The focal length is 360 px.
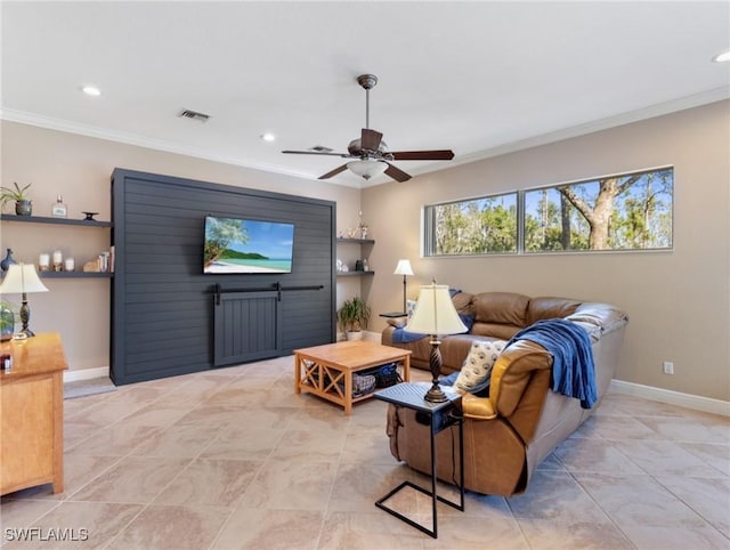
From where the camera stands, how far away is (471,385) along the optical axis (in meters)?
2.26

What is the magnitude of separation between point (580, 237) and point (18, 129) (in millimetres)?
6363

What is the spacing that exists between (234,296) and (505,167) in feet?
13.4

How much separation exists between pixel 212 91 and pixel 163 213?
1.78 meters

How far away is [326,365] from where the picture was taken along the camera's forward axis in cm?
354

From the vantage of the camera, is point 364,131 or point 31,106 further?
point 31,106

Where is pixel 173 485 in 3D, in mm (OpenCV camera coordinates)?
(-1188, 1309, 2258)

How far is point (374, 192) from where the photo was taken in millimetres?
6785

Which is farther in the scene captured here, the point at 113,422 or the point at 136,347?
the point at 136,347

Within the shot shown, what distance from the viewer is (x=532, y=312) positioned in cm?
437

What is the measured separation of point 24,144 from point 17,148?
0.08 m

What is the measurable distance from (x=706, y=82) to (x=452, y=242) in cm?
323

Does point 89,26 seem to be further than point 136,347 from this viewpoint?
No

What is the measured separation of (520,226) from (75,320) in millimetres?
5588

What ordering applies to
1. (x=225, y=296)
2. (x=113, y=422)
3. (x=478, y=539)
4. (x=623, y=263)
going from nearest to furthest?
(x=478, y=539) → (x=113, y=422) → (x=623, y=263) → (x=225, y=296)

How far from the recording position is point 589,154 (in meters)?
4.18

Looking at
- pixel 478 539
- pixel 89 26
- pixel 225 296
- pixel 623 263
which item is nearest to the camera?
pixel 478 539

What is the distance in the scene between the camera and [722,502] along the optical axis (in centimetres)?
210

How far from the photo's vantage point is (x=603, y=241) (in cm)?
418

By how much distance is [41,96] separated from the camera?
3.44 metres

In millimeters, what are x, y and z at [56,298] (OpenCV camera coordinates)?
(-3442, 261, 4051)

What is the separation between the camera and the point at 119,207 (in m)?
4.09

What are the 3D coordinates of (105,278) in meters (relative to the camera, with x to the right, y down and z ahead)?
(-3.08, 0.05, 4.31)
